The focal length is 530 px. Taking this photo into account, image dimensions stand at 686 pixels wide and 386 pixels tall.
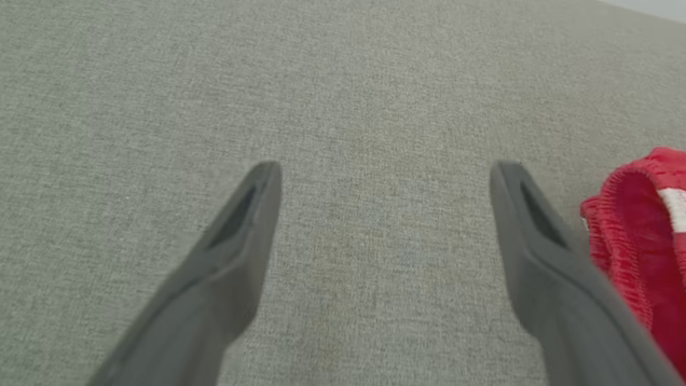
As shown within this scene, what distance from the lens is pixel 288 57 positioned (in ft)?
0.901

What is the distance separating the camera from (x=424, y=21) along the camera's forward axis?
12.71 inches

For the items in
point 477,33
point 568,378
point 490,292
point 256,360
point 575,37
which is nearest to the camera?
point 568,378

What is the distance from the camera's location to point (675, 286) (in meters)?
0.194

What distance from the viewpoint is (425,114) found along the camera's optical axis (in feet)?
0.874

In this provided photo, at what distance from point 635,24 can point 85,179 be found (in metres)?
0.421

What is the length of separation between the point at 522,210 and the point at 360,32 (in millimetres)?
235

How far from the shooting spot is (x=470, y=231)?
23.0 centimetres

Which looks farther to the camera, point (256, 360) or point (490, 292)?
point (490, 292)

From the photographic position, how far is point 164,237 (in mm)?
205

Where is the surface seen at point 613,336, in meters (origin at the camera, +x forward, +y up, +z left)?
(0.068, -0.019, -0.035)

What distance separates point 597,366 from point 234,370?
143 mm

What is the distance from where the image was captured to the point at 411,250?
0.725 feet

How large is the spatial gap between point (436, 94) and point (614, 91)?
0.129 meters

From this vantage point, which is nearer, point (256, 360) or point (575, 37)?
point (256, 360)

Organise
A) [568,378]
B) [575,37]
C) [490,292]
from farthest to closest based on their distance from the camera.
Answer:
[575,37], [490,292], [568,378]

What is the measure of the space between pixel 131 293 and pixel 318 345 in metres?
0.068

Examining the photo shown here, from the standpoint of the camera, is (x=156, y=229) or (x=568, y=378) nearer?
(x=568, y=378)

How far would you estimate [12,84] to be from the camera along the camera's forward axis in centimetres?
23.5

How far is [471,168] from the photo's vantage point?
251 millimetres

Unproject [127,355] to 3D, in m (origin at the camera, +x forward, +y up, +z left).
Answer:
(0.071, -0.020, 0.027)

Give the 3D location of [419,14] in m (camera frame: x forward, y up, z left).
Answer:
(0.328, 0.116, -0.049)

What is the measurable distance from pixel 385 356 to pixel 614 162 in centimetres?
16.7
